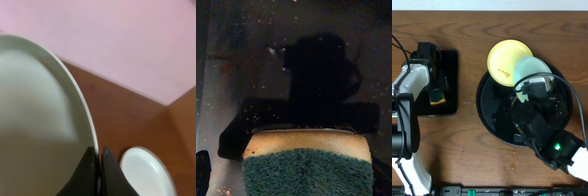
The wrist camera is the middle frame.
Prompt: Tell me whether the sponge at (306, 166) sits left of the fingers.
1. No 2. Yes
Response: 1. No

